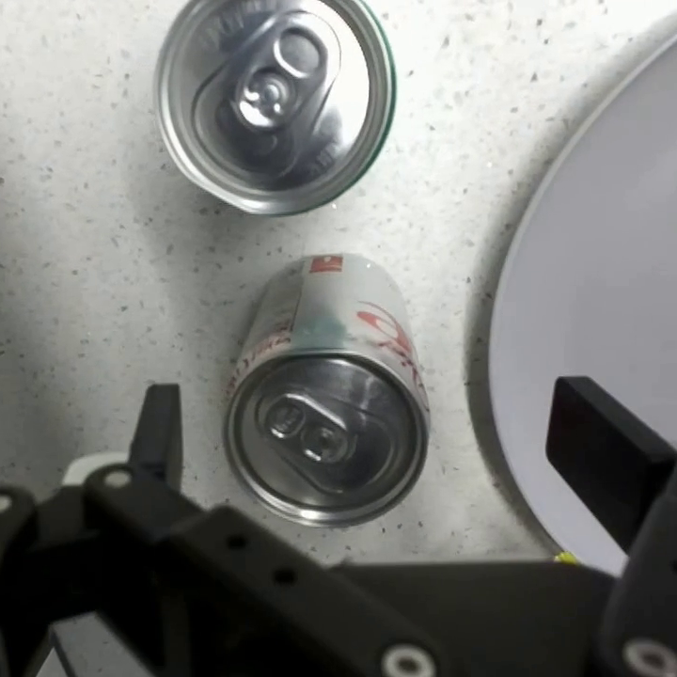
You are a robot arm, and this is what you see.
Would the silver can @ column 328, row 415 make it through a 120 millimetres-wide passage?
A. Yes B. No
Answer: A
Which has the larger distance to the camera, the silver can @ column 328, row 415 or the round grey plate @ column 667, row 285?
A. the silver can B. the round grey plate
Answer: B
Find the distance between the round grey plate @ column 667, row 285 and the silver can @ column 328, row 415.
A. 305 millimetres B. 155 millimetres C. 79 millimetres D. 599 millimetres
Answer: B
